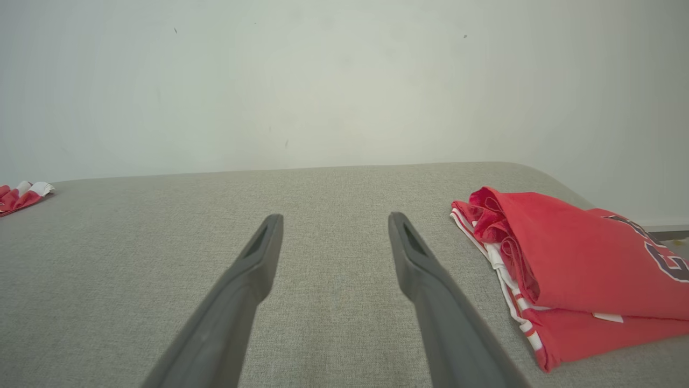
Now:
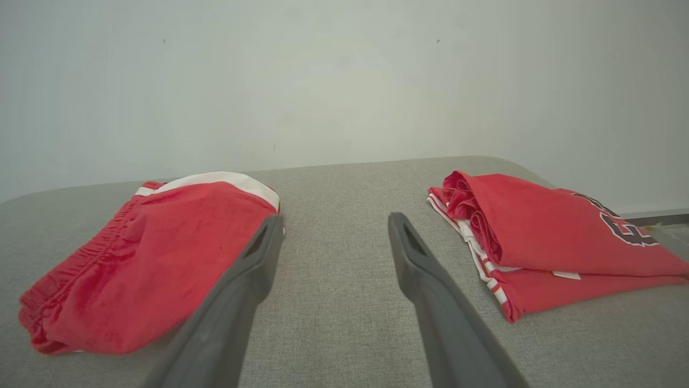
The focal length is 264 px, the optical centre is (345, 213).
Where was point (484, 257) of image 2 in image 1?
[517, 292]
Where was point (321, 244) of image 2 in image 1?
[333, 263]
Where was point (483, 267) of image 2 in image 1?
[515, 303]
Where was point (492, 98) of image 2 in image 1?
[520, 100]
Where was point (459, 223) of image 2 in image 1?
[487, 246]
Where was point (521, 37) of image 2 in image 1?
[556, 35]
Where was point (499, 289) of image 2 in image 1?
[534, 333]
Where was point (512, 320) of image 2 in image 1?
[547, 369]
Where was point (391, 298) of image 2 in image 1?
[410, 333]
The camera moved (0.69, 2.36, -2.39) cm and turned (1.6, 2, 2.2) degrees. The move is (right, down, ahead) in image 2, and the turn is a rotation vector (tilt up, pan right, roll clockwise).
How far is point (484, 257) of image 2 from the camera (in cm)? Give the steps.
Match in image 1: (517, 292)
Lens distortion: small
With the camera's turn undone = (517, 292) rotated by (-1.6, -2, -2.2) degrees = (508, 292)
Shift in y = 292 - 257 = 35 px
Pixels from centre = 292 - 213 = 79 px
Depth = (focal length · move down - pixels from centre · move ahead) / shift = (264 · 2.36 - 79 · (-2.39)) / 35 = (623.04 - (-188.81)) / 35 = 811.85 / 35 = 23.2 cm
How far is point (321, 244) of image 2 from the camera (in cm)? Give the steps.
Match in image 1: (333, 263)
Lens distortion: small
With the camera's turn undone = (333, 263) rotated by (-1.6, -2, -2.2) degrees = (326, 271)
Shift in y = 271 - 244 = 27 px
Pixels from centre = 271 - 213 = 58 px
Depth = (focal length · move down - pixels from centre · move ahead) / shift = (264 · 2.36 - 58 · (-2.39)) / 27 = (623.04 - (-138.62)) / 27 = 761.66 / 27 = 28.2 cm
